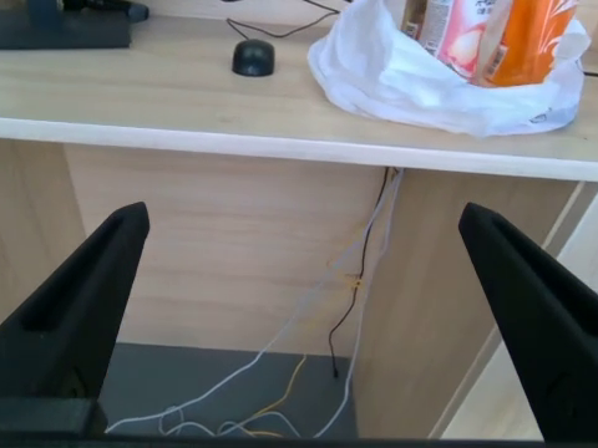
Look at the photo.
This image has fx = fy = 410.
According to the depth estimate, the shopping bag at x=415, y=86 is 13 inches from the camera.
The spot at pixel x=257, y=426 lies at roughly 44 inches from the camera.
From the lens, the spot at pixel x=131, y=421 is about 43 inches away.
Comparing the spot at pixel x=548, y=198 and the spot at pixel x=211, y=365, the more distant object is the spot at pixel x=211, y=365.
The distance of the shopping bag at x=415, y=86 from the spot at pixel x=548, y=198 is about 9 inches.
